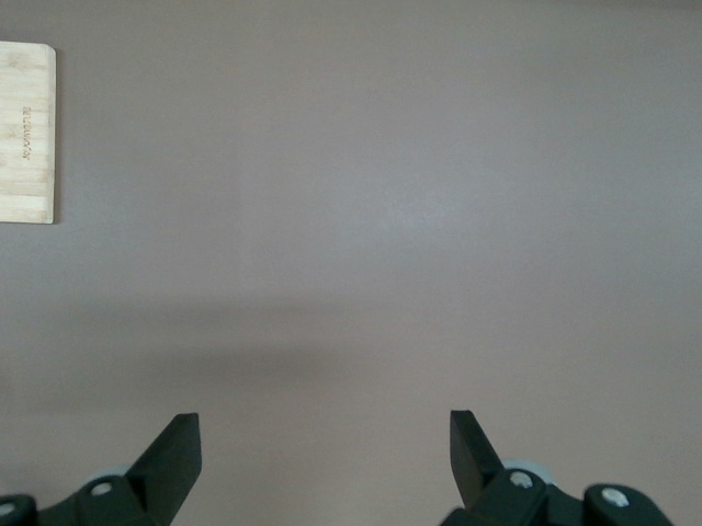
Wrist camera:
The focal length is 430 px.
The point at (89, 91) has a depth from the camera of 0.57 meters.
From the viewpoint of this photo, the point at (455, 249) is 0.59 meters away.
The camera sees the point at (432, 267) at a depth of 0.59 meters.
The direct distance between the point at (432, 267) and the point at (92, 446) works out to 0.54 meters.
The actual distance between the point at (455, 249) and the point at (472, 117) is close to 0.18 meters.
